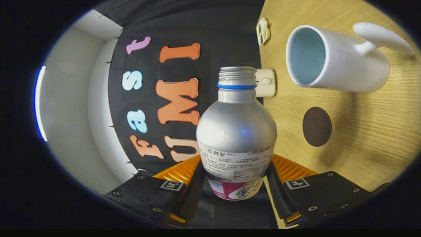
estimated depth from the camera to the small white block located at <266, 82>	43.2 centimetres
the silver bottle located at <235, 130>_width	6.0 centimetres
